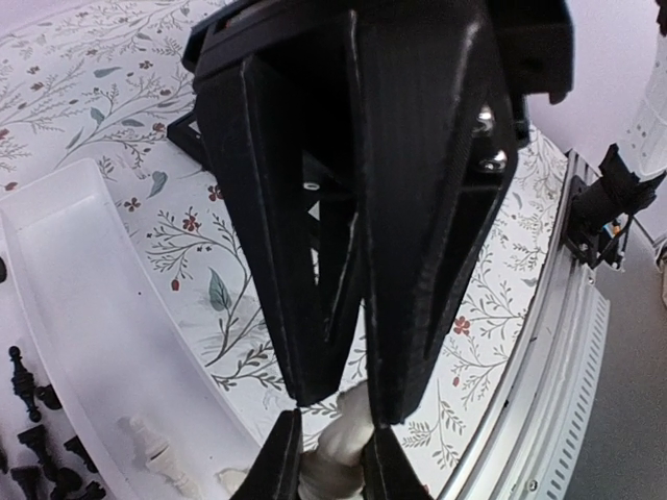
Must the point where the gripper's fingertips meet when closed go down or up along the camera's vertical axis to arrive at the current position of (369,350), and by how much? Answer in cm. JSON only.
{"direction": "up", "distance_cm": 3.2}

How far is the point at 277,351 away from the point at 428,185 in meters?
0.051

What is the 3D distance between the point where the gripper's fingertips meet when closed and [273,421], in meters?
0.125

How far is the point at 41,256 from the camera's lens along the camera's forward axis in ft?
0.634

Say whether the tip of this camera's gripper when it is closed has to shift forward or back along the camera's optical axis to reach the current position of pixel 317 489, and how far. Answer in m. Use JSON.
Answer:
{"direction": "back", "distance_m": 0.023}

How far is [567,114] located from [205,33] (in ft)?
2.300

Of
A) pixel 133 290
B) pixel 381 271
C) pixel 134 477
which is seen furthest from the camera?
pixel 133 290

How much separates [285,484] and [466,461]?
22.0 centimetres

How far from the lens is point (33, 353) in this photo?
0.162 m

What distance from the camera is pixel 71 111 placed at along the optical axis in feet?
0.856

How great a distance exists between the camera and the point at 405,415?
0.067 metres

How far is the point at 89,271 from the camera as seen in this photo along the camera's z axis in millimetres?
203

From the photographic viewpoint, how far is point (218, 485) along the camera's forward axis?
166 millimetres

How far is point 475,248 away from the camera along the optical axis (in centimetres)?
8.2

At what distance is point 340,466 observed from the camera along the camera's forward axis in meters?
0.071

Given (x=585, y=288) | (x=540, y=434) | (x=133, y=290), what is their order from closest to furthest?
(x=133, y=290) → (x=540, y=434) → (x=585, y=288)

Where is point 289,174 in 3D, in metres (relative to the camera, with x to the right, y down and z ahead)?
(-0.009, -0.015, 0.075)

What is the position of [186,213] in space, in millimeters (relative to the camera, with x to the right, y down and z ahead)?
(-108, -24, 252)

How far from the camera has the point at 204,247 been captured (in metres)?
0.243

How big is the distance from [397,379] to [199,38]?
0.102m

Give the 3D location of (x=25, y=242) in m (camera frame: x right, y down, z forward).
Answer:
(-0.222, -0.002, 0.193)

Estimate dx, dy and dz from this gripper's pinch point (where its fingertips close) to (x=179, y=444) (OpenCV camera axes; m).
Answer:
(-0.088, 0.064, 0.078)

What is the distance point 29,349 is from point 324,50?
23.7cm

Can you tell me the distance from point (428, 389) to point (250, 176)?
0.747 feet

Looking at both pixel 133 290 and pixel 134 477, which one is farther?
pixel 133 290

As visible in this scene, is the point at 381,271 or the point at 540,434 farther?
the point at 540,434

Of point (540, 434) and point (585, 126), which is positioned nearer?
point (540, 434)
